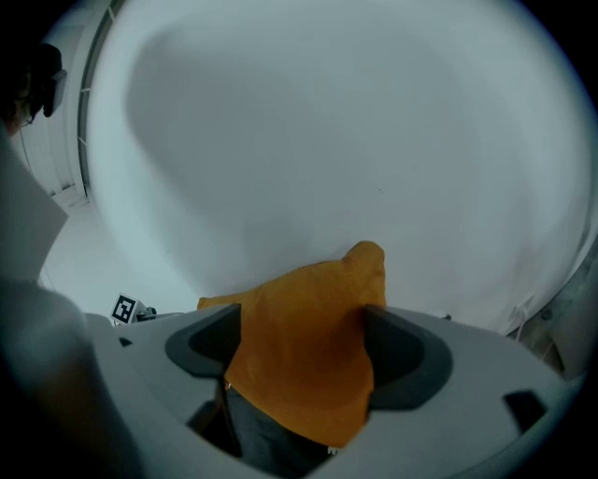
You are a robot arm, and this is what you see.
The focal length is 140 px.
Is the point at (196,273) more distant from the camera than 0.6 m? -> No.
